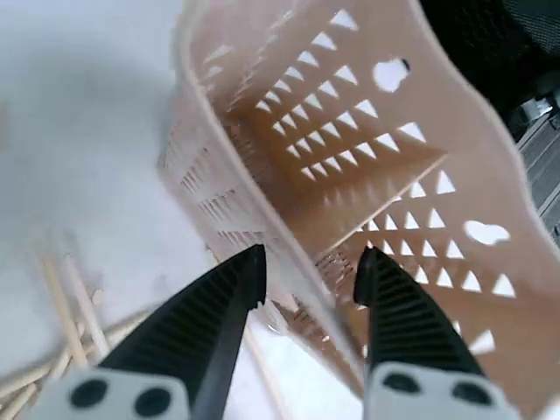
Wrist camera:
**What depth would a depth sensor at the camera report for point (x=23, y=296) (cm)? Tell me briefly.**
Point (x=23, y=296) has a depth from the camera of 20.8 cm.

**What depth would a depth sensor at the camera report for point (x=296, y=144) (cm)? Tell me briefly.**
Point (x=296, y=144) has a depth from the camera of 26.2 cm.

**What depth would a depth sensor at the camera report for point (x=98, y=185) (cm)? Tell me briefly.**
Point (x=98, y=185) has a depth from the camera of 23.0 cm.

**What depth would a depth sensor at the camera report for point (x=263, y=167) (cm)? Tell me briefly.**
Point (x=263, y=167) has a depth from the camera of 27.5 cm.

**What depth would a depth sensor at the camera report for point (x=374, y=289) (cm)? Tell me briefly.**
Point (x=374, y=289) has a depth from the camera of 11.0 cm.

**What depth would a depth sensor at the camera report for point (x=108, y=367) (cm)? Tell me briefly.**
Point (x=108, y=367) has a depth from the camera of 8.2 cm.

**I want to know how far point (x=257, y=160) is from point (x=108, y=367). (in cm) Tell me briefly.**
Measured in 3D, the distance from point (x=257, y=160) to point (x=108, y=367) is 20.3 cm.

